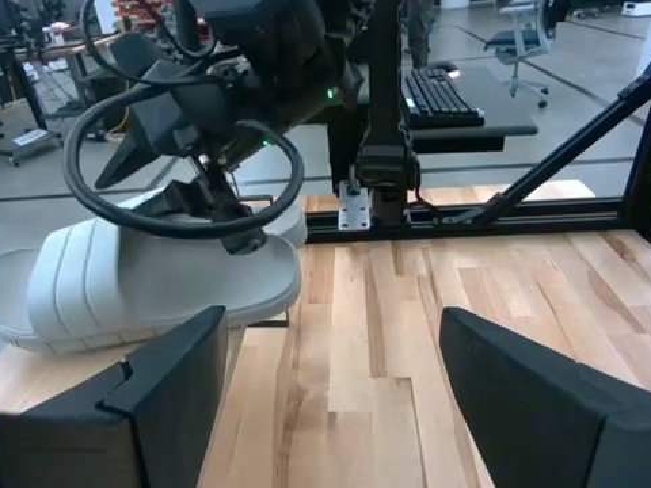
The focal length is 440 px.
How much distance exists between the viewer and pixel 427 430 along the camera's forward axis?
1.401ft

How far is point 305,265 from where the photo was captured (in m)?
0.70

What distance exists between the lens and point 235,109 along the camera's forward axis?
280mm

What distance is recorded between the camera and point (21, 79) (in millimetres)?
3738

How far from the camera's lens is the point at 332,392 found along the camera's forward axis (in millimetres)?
479

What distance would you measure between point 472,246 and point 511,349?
2.114 ft

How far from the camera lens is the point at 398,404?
457 millimetres

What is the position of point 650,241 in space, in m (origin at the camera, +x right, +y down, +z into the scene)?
(0.476, -0.003, 0.673)

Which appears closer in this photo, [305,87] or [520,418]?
[520,418]

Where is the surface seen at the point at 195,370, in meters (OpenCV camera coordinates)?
(-0.024, 0.023, 0.079)

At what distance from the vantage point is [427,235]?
722 millimetres

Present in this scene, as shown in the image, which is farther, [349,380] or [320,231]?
[320,231]

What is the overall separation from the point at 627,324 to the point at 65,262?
59.0 cm

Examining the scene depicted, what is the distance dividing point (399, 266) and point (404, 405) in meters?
0.25

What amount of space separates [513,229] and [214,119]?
0.58m

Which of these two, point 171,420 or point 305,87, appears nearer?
point 171,420

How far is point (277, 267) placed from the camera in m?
0.34

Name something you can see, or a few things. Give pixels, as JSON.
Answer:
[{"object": "grey-beige slide", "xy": [144, 286]}]
